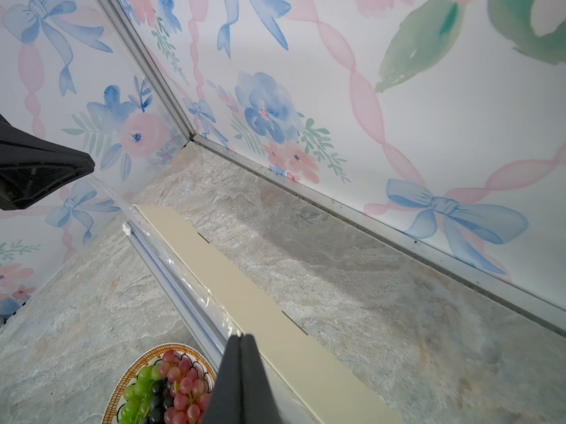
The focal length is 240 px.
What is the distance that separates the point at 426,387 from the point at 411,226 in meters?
0.205

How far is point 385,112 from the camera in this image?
30.6cm

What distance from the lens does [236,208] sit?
52.5cm

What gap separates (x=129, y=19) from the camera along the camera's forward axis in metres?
0.522

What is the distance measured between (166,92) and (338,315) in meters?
0.694

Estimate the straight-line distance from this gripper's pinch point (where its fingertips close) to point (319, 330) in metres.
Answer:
0.308

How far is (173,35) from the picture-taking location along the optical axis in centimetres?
45.8

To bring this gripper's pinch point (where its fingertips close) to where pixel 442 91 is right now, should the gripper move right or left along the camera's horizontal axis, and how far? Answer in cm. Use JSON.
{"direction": "right", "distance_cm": 16.5}

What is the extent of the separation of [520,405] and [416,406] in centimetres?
10.1

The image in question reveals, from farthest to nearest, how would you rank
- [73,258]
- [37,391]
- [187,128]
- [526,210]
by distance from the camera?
[187,128], [73,258], [37,391], [526,210]

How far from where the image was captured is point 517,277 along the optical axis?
14.12 inches

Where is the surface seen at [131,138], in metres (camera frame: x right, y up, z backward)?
(-0.449, 0.203, -0.643)

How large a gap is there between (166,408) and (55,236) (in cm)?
58.0

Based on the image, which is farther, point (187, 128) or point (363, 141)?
point (187, 128)

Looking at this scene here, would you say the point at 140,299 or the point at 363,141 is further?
the point at 140,299

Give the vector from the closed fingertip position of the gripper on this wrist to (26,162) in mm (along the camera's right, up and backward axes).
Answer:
(-175, 85, -54)

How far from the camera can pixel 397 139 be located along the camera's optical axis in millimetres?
323

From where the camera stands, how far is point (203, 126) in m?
0.676

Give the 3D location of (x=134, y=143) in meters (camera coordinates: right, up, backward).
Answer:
(-0.448, 0.191, -0.655)

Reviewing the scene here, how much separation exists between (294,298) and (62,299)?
1.832 feet

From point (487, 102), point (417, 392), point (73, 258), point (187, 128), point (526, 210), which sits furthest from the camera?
point (187, 128)

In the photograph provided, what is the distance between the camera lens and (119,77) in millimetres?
568

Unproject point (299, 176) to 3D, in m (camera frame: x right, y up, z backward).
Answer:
(0.031, 0.072, -0.527)

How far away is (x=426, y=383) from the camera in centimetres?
32.2

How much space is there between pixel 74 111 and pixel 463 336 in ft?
2.799

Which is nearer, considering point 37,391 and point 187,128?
point 37,391

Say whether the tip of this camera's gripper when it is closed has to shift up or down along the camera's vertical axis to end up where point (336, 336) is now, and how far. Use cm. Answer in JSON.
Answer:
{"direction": "down", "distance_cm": 12.0}
